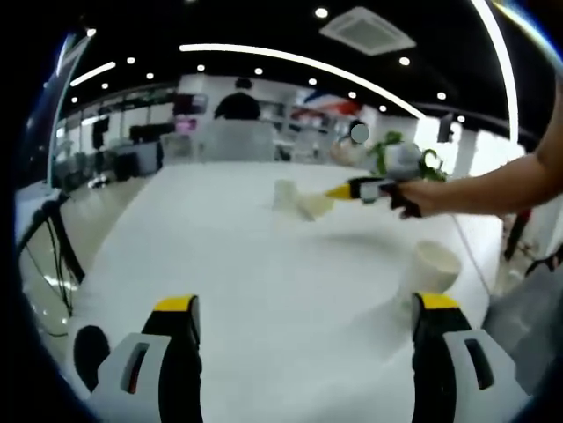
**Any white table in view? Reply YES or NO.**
YES

